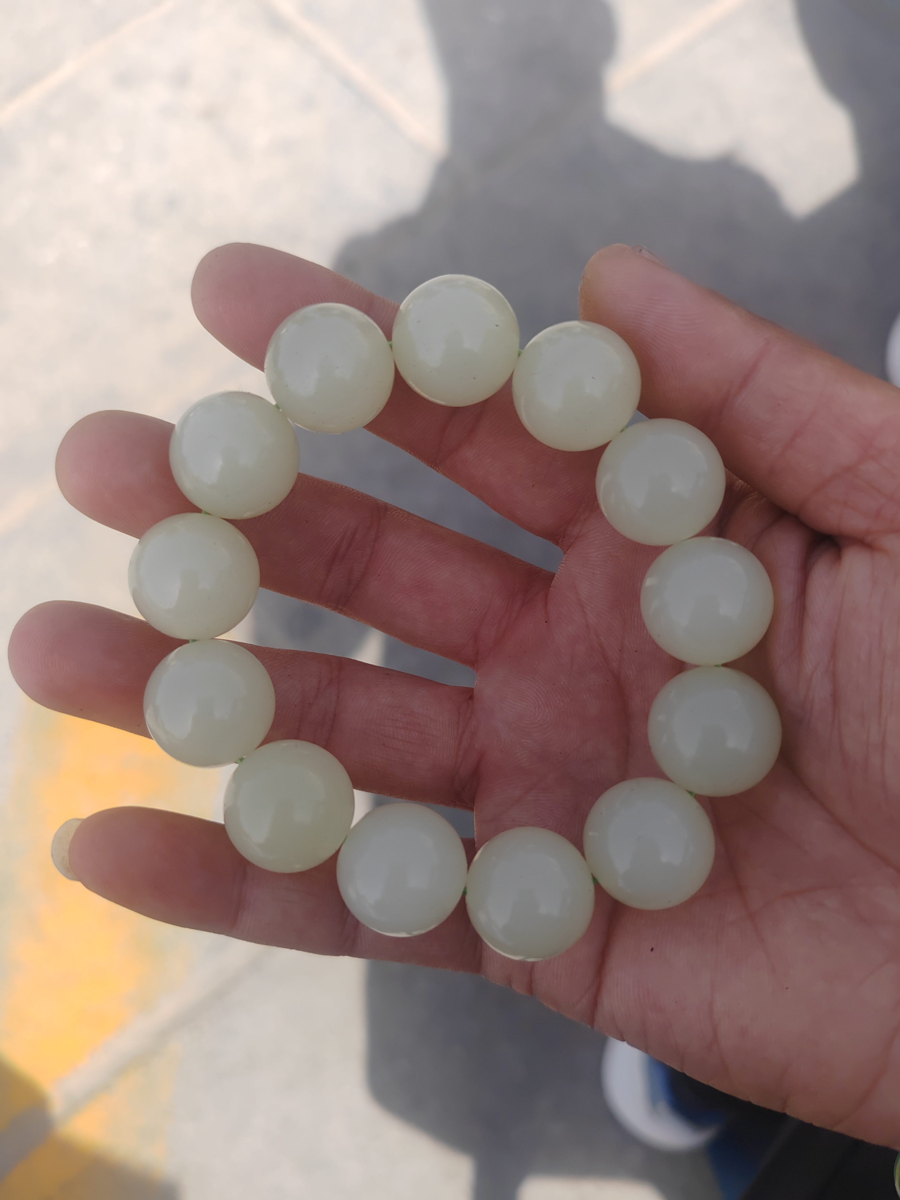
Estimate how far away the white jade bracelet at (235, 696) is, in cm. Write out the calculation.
Opposite edges: (487, 281), (487, 945)
Physical size ≈ 9.9 cm
Size in the image = 945 - 281 = 664 px
Focal length ≈ 940 px
Depth = focal length × physical size / size in the image = 940 × 9.9 / 664 = 14.0 cm
